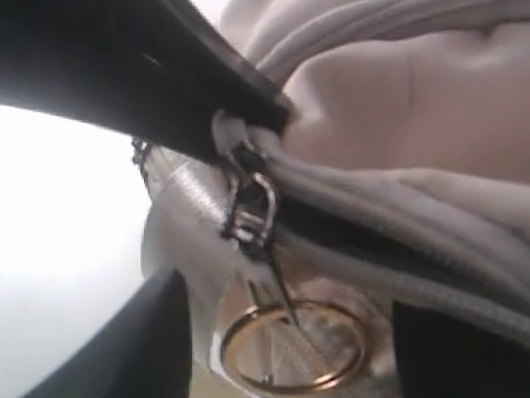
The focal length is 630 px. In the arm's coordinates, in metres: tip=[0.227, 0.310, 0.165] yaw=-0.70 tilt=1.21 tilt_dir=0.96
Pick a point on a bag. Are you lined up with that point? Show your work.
Bag: at (373, 276)
Spot straight below the gripper: below the picture
Gap right in the picture ≈ 0.018 m
Gap up in the picture ≈ -0.012 m, ignoring height (the point only appears above the landing spot because of the viewpoint)
Picture right, in the arm's axes = (cos(yaw), sin(yaw)) = (cos(-0.70), sin(-0.70)) = (0.765, -0.644)
Picture up, in the arm's axes = (-sin(yaw), cos(yaw)) = (0.644, 0.765)
Move = gap right · picture right + gap up · picture up = 0.018 · (0.765, -0.644) + (-0.012) · (0.644, 0.765) = (0.006, -0.021) m
Target = tip + move = (0.227, 0.310) + (0.006, -0.021) = (0.233, 0.289) m
Length of the move = √(0.006² + (-0.021)²) = 0.022 m
Lined up (within 0.02 m)? 0.022 ≥ 0.02, so no
